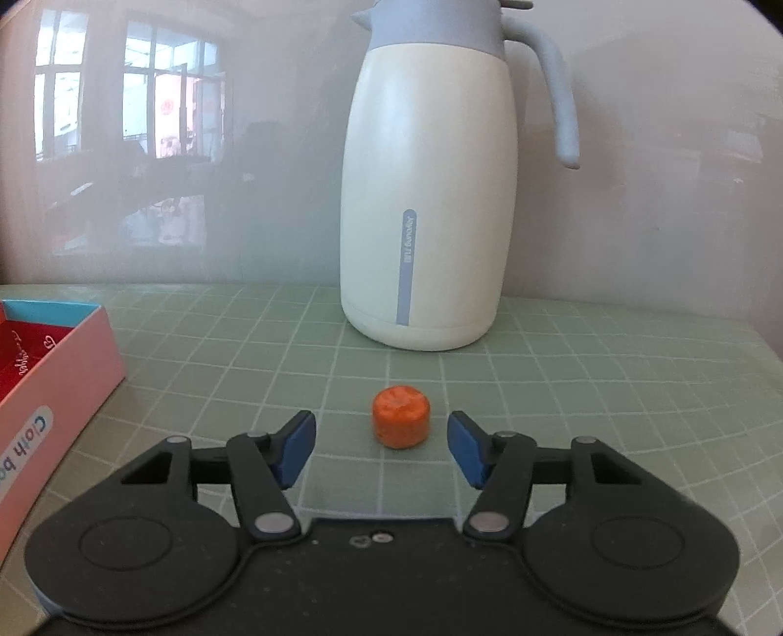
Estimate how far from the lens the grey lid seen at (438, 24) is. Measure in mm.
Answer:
161
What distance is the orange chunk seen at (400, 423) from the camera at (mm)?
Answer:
171
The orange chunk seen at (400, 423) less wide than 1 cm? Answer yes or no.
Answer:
no
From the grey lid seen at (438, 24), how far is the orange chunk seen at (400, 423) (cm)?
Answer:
23.2
